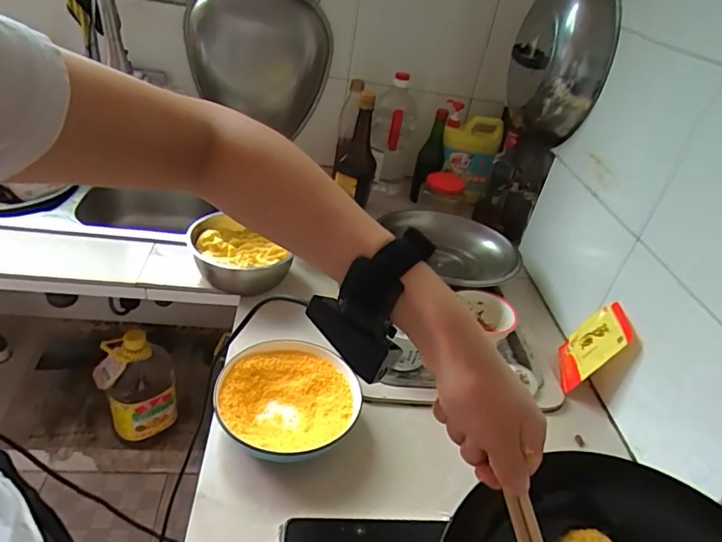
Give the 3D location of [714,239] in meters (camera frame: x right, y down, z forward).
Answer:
(0.466, -0.041, 0.650)

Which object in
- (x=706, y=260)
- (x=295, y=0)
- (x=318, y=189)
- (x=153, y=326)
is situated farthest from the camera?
(x=153, y=326)

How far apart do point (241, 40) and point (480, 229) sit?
76.4 centimetres

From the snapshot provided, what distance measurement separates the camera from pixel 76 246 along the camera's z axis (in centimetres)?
95.4

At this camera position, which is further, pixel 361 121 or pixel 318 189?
pixel 361 121

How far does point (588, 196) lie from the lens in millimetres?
903

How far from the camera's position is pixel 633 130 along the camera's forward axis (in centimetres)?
81.4

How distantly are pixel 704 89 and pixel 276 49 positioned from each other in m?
0.91

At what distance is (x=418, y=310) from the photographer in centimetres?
29.0

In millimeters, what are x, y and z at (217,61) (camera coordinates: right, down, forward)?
(-382, -557, 1313)

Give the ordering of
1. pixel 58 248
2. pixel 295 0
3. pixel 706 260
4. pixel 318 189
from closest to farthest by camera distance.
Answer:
pixel 318 189
pixel 706 260
pixel 58 248
pixel 295 0

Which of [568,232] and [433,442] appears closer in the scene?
[433,442]

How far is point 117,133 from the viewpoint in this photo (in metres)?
0.28

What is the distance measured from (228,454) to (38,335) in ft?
4.47

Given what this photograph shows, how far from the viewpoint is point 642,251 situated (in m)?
0.75

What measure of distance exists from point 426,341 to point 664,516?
1.037ft

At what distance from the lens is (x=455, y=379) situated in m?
0.28

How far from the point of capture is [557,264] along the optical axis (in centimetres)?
103.9

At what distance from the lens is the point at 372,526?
557 millimetres

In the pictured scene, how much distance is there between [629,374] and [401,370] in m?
0.35

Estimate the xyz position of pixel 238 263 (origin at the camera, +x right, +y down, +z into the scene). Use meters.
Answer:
(-0.208, -0.012, 0.836)

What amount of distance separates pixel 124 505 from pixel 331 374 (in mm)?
983

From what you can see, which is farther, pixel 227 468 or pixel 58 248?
pixel 58 248
